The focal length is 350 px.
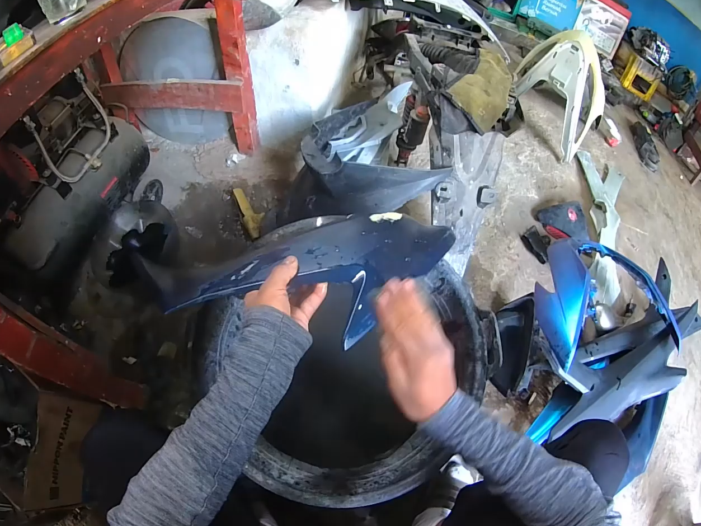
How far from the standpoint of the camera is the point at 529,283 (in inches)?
35.49

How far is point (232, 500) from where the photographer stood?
41.5 cm

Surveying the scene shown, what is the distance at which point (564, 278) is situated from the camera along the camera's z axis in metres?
0.713

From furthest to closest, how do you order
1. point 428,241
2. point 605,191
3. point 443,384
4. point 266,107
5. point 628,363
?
point 605,191 > point 266,107 > point 628,363 > point 428,241 > point 443,384

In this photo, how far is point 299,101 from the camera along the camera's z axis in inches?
33.16

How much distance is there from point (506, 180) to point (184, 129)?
108.4 cm

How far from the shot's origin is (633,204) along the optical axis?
45.12 inches

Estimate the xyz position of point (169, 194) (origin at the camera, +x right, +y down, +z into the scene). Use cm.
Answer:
(-54.8, -21.1, 93.0)

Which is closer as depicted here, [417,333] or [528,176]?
[417,333]

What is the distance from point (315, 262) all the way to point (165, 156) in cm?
86.8

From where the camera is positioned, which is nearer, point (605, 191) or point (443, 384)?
point (443, 384)

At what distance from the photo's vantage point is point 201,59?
762mm

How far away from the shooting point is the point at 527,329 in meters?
0.778

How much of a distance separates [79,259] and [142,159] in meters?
0.318

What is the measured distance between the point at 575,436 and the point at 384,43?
1.365m

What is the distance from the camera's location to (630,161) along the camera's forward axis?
129.5 centimetres

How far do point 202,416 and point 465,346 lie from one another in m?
0.439

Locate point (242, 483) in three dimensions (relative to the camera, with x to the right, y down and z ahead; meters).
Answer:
(-0.176, 0.373, 0.473)

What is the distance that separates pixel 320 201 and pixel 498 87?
1.538ft

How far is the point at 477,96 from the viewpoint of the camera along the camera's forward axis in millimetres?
582

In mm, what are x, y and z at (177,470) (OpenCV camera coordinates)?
(-146, 179, 229)

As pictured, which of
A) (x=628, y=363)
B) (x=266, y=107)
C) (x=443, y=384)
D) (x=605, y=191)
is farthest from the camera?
(x=605, y=191)

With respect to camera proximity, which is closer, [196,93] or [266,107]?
[196,93]
